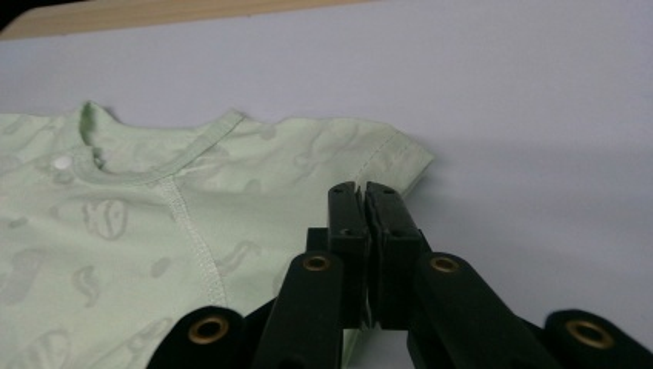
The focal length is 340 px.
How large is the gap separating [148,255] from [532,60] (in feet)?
0.608

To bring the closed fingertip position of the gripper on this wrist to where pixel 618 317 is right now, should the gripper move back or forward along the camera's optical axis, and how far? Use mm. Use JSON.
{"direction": "back", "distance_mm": 20}

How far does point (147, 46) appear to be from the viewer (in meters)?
0.249

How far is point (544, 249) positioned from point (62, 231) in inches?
8.30

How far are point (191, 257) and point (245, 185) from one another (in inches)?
1.49

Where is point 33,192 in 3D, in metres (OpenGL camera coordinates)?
(-0.165, -0.005, -0.187)

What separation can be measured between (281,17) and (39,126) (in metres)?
0.181

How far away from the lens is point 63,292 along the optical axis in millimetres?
145

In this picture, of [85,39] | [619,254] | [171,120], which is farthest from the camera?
[85,39]

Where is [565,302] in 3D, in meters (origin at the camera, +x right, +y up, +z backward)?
(0.070, -0.035, -0.097)

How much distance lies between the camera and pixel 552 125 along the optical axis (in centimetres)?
12.7

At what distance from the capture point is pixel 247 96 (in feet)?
0.613

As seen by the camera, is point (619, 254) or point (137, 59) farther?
point (137, 59)

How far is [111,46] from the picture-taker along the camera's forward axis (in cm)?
26.6

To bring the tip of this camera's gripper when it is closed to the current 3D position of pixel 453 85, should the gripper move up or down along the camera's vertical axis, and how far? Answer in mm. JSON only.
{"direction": "up", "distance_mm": 51}

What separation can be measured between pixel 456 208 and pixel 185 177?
0.407ft

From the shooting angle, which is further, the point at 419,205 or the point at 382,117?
the point at 382,117

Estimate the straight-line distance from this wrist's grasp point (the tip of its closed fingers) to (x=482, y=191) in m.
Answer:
0.049

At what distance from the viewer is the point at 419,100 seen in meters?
0.151

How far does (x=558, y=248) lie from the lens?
105 millimetres

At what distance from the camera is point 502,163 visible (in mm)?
125

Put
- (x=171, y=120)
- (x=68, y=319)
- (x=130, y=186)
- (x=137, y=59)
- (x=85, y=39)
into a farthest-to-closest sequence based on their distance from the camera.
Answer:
(x=85, y=39) → (x=137, y=59) → (x=171, y=120) → (x=130, y=186) → (x=68, y=319)

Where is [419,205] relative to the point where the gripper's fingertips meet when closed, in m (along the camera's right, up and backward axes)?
(0.026, -0.001, -0.012)

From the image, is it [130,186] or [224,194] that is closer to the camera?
[224,194]

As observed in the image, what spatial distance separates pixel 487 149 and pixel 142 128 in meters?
0.186

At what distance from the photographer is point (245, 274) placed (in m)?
0.119

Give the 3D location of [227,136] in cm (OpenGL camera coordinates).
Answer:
(-5.1, 2.5, -17.2)
